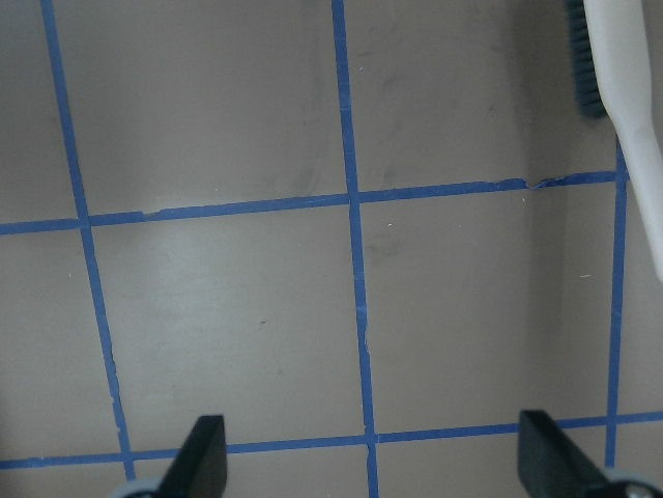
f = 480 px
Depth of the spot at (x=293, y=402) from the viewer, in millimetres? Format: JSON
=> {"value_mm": 471}
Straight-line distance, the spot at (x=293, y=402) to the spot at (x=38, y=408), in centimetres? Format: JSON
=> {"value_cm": 25.5}
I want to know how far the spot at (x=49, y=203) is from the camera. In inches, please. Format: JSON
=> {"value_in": 17.0}
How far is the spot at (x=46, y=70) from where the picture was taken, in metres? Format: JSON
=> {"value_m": 0.408}
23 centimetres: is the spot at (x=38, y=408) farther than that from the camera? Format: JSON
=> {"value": true}
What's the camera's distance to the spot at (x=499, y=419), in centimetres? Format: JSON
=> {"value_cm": 47.4}
